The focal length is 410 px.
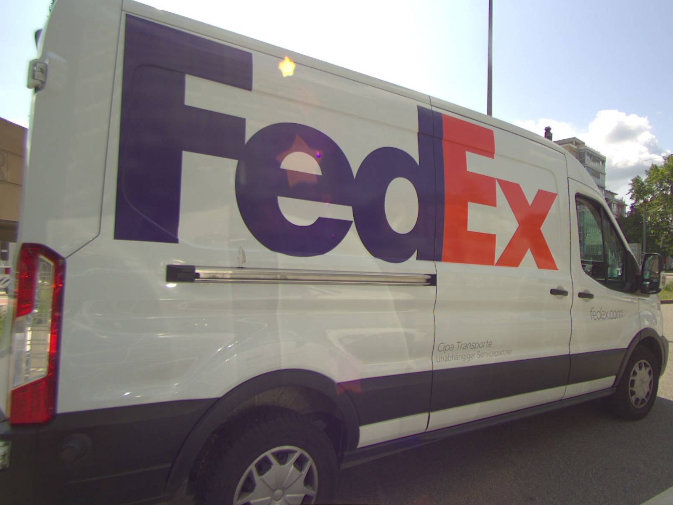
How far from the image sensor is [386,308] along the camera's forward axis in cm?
229

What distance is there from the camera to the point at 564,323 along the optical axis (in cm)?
325

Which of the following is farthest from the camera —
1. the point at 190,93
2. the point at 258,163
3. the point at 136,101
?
the point at 258,163

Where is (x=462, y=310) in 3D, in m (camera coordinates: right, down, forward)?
(0.80, 0.35, 2.62)

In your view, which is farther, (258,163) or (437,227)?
(437,227)

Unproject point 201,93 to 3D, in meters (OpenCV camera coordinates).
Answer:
(-0.58, -0.66, 1.80)

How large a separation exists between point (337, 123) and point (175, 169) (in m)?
0.86

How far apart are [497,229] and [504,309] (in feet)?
1.74

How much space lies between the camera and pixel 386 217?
7.58 feet

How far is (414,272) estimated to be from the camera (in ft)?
7.81

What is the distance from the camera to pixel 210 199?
5.95 feet

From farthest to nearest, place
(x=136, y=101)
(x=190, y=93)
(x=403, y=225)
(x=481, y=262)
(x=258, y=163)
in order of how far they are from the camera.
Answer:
(x=481, y=262)
(x=403, y=225)
(x=258, y=163)
(x=190, y=93)
(x=136, y=101)

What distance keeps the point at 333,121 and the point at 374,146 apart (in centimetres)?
29

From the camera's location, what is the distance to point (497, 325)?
109 inches

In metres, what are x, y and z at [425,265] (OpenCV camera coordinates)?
(0.53, 0.07, 2.44)

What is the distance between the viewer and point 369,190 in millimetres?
2213

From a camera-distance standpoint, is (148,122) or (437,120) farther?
(437,120)

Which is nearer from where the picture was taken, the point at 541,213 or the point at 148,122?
the point at 148,122

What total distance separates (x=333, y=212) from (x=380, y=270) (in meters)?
0.42

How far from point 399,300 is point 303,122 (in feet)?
3.44

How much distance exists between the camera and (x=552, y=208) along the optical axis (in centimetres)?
320

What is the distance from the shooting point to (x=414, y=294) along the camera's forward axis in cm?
238

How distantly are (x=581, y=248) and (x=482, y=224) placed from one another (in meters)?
1.33
